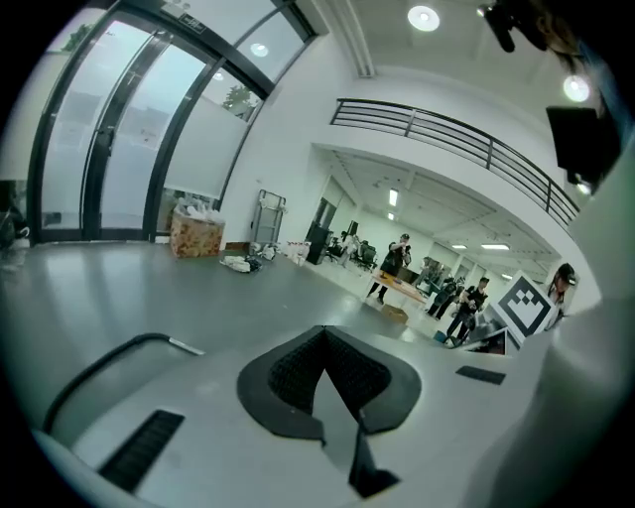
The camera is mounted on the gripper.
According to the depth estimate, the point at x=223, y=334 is 0.87 metres from the camera.
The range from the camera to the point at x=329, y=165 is 3.47 metres.
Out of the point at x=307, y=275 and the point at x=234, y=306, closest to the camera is the point at x=234, y=306.
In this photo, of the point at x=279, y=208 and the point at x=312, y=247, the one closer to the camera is the point at x=279, y=208.
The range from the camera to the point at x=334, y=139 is 2.34 metres.
